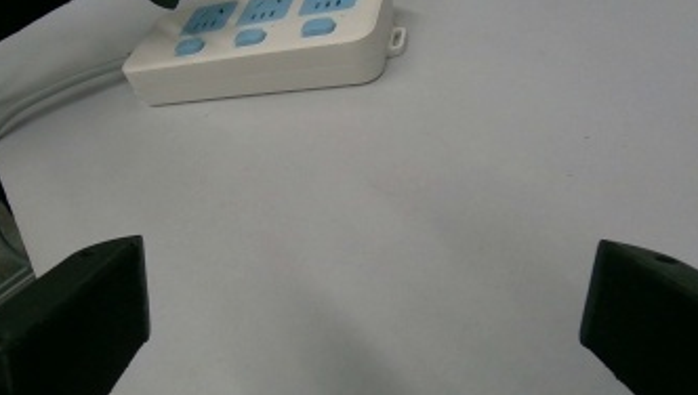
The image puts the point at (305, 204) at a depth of 21.0 centimeters.
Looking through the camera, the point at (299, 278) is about 18.6 centimeters away.
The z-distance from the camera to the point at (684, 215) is 16.5 centimeters.
